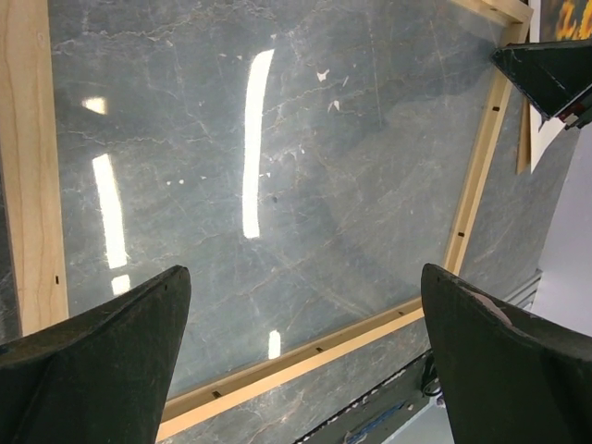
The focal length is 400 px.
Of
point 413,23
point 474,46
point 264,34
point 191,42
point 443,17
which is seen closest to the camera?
point 191,42

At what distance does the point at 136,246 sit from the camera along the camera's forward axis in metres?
0.23

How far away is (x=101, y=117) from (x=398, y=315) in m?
0.35

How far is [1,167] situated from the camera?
16.5 cm

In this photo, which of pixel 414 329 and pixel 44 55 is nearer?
pixel 44 55

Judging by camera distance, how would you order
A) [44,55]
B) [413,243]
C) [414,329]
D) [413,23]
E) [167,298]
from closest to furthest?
[167,298], [44,55], [413,23], [413,243], [414,329]

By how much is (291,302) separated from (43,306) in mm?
180

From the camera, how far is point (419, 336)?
0.51 metres

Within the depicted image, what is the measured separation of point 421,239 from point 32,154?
35.8 centimetres

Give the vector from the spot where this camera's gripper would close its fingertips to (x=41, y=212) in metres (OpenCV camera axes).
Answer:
(-0.114, -0.023, 0.028)

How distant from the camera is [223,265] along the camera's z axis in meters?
0.27

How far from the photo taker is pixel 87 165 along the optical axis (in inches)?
7.70

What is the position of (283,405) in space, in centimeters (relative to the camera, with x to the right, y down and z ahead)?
(-1.1, 17.0, 36.9)

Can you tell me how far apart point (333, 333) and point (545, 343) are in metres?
0.32

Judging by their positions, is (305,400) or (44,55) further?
(305,400)

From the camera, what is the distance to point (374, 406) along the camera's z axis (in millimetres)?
492

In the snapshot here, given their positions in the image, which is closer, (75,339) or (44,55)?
(75,339)

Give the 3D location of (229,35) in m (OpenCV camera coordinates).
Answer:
(-0.036, -0.101, 0.218)

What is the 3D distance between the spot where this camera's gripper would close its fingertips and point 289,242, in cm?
15.2

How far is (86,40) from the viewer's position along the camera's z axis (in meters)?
0.18

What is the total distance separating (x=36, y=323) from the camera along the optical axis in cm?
19.3

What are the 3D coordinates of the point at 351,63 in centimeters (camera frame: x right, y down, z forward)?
(3.9, -11.1, 27.9)

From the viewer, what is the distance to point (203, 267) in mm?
259

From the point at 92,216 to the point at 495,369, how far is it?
19.2 centimetres

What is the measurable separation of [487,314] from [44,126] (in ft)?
0.59

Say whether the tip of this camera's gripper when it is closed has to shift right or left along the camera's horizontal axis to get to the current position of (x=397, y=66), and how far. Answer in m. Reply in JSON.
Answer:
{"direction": "right", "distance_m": 0.076}

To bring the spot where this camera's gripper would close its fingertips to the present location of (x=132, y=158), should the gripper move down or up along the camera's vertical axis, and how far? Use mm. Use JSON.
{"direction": "up", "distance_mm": 52}
